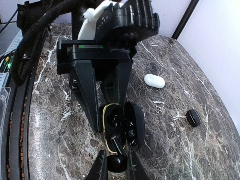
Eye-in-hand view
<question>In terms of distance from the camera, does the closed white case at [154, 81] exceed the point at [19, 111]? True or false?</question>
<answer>true</answer>
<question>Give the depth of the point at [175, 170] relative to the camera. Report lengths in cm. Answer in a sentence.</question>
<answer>The camera sees the point at [175, 170] at a depth of 22.6 centimetres.</answer>
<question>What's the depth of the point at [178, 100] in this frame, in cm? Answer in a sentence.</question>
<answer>The point at [178, 100] sits 36.4 centimetres from the camera.</answer>
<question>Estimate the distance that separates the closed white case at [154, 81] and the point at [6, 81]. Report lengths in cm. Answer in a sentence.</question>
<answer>Measured in 3D, the distance from the closed white case at [154, 81] to the point at [6, 81] is 39.8 centimetres.</answer>
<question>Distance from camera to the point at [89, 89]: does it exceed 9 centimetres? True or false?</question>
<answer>true</answer>
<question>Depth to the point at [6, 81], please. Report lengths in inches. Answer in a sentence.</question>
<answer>The point at [6, 81] has a depth from the camera of 9.5 inches.</answer>
